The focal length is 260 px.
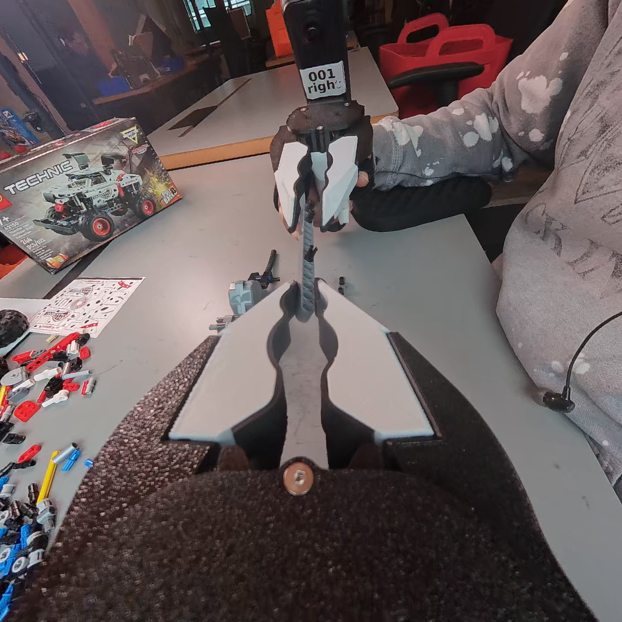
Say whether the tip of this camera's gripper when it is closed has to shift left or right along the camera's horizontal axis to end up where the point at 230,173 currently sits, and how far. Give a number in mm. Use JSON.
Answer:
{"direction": "left", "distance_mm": 182}

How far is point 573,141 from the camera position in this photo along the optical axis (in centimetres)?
20.2

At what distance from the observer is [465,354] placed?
0.22 metres

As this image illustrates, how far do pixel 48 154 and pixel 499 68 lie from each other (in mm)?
1078

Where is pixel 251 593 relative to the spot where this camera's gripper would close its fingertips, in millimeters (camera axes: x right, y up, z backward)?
(-9, -56, 114)

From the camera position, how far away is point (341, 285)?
284 millimetres

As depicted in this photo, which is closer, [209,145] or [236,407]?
[236,407]

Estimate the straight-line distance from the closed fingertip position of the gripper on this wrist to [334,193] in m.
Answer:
0.09

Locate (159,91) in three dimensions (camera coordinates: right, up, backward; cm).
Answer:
(-153.3, 221.8, -263.7)

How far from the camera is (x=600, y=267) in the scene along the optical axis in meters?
0.18

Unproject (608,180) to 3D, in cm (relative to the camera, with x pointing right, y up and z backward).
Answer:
(19.1, 8.4, -16.8)

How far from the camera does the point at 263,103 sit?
85.4 centimetres

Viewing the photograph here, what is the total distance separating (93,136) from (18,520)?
494 millimetres

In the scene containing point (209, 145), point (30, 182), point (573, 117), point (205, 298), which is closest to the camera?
point (573, 117)

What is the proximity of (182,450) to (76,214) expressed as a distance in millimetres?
539

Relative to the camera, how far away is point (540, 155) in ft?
1.04

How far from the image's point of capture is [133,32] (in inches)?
103.48

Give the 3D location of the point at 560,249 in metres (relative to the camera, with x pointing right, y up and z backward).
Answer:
(0.198, 0.049, -0.207)

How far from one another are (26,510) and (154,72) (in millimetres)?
3648

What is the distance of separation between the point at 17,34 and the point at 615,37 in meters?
4.76

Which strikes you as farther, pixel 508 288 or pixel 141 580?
pixel 508 288

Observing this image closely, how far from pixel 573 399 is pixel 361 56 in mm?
1510

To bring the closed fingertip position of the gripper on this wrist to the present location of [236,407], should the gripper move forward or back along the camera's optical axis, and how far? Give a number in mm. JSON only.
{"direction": "back", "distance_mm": 83}

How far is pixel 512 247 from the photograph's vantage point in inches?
9.54

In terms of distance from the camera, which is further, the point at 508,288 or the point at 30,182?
the point at 30,182

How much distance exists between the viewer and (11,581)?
16.9 centimetres

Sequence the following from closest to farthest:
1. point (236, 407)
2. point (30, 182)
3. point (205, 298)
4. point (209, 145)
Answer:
1. point (236, 407)
2. point (205, 298)
3. point (30, 182)
4. point (209, 145)
